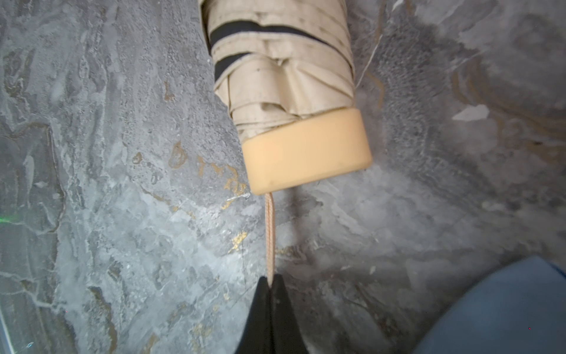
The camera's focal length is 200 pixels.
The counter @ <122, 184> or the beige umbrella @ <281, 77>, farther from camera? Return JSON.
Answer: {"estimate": "counter"}
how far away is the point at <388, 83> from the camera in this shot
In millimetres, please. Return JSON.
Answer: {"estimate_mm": 98}
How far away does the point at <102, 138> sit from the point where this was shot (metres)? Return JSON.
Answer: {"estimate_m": 0.149}
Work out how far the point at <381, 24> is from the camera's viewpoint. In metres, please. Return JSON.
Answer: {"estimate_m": 0.102}
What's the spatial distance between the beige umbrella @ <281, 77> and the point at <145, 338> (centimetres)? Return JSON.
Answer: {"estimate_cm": 16.3}
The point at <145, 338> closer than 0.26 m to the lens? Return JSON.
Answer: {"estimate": true}
